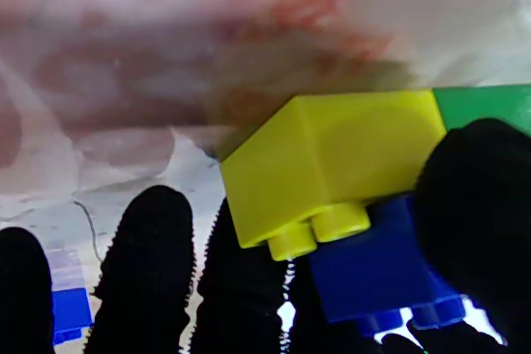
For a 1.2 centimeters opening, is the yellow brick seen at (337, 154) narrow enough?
no
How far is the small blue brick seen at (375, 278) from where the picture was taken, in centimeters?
9.0 centimeters
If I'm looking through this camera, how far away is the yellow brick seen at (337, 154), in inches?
3.4 inches
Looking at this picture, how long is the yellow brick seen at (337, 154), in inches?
1.6 inches
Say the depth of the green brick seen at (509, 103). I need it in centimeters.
10.2 centimeters
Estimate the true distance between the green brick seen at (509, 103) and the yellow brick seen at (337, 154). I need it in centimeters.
4.4 centimeters
